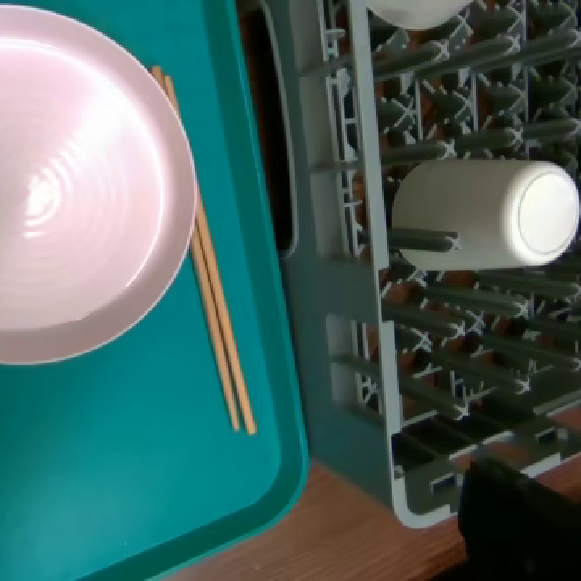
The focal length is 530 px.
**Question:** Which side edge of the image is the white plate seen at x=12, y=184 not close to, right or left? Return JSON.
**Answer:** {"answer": "right"}

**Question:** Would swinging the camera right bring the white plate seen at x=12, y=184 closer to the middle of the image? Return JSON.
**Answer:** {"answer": "no"}

